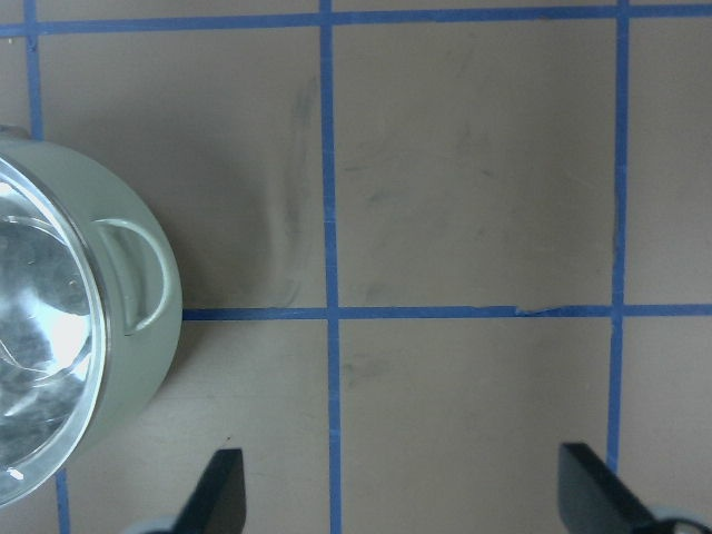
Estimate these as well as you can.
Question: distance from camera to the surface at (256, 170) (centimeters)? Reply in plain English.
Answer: The distance between the lens and the surface at (256, 170) is 42.8 cm.

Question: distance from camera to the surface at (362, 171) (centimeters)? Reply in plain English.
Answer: The distance between the lens and the surface at (362, 171) is 42.5 cm.

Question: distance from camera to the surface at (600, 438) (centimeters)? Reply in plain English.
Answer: The distance between the lens and the surface at (600, 438) is 44.0 cm.

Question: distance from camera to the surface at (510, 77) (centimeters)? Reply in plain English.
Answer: The distance between the lens and the surface at (510, 77) is 41.5 cm.

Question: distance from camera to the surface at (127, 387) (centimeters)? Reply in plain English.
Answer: The distance between the lens and the surface at (127, 387) is 35.4 cm.

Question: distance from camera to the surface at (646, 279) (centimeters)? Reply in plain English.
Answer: The distance between the lens and the surface at (646, 279) is 42.6 cm.

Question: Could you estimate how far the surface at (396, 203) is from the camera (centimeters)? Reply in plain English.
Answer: The range from the camera to the surface at (396, 203) is 42.7 cm.

